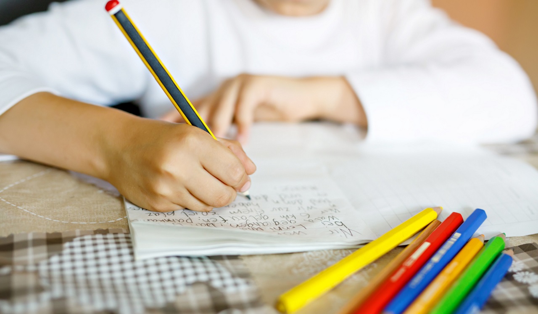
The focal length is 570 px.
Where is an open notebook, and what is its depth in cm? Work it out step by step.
Pixel: (259, 219)
Edges: (132, 234), (351, 206)
Apparent span = sqrt((351 - 132)^2 + (234 - 206)^2) = 221 px
Physical span ≈ 15.0 cm
Distance = focal length * physical span / apparent span = 570 * 15.0 / 221 = 38.7 cm
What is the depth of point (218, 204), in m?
0.393
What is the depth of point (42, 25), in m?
0.547
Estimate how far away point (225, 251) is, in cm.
35.4
